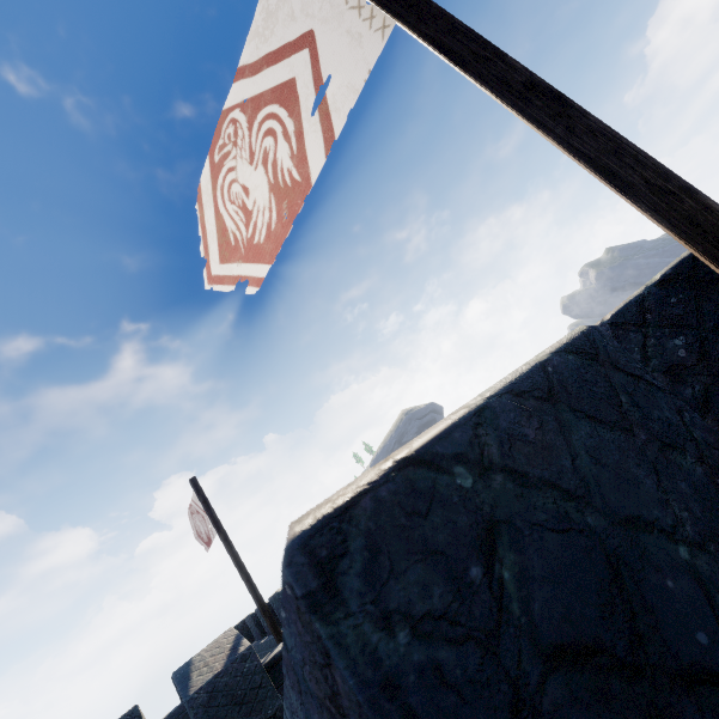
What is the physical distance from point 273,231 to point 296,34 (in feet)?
4.76

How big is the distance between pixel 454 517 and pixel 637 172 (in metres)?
1.91

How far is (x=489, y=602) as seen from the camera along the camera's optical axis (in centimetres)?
61

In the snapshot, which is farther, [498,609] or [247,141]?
[247,141]

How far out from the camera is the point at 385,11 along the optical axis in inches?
94.2

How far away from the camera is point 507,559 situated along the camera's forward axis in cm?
66

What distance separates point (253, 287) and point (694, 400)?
11.3ft

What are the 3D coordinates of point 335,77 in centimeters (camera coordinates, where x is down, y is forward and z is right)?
(-203, 280, -17)

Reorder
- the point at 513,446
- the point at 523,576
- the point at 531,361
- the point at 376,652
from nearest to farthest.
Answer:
the point at 376,652
the point at 523,576
the point at 513,446
the point at 531,361

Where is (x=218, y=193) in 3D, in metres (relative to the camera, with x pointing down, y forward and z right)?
(-1.66, 3.87, -1.41)

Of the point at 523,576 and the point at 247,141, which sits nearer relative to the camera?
the point at 523,576

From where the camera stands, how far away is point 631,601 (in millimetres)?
704

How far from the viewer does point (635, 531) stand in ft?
2.68

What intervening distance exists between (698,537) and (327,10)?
3589mm

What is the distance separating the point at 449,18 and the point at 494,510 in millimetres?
2634

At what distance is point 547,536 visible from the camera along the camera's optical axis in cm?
72

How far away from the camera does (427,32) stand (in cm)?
225

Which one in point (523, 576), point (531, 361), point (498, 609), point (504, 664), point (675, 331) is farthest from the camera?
point (675, 331)

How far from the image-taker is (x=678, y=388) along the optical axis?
2118 millimetres

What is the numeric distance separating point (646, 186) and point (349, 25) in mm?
2228

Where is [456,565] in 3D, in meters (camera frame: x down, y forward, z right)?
(0.34, 0.62, 0.16)

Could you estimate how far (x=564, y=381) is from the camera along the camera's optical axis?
107 cm

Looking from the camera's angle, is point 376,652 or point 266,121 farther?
point 266,121
